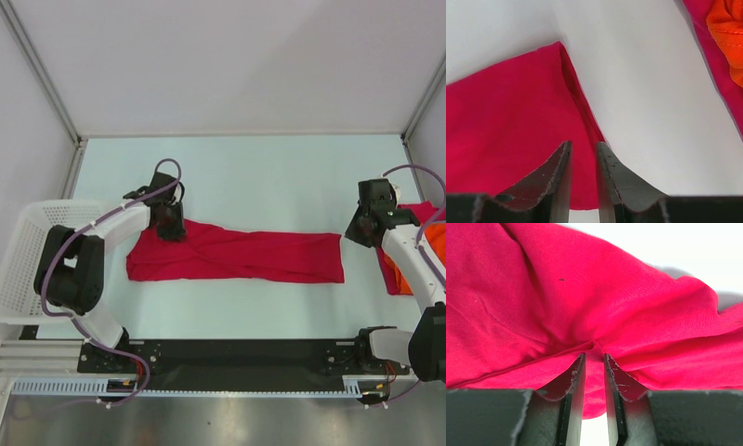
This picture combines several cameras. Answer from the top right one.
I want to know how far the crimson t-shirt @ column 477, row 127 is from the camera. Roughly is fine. Around 10 inches.
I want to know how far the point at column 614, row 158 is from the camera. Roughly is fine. Around 5 inches.
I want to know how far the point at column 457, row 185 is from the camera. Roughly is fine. Around 11 inches.
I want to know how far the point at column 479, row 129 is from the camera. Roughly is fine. Around 10 inches.
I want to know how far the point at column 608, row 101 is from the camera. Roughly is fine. Around 10 inches.
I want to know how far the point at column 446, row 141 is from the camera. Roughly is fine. Around 10 inches.
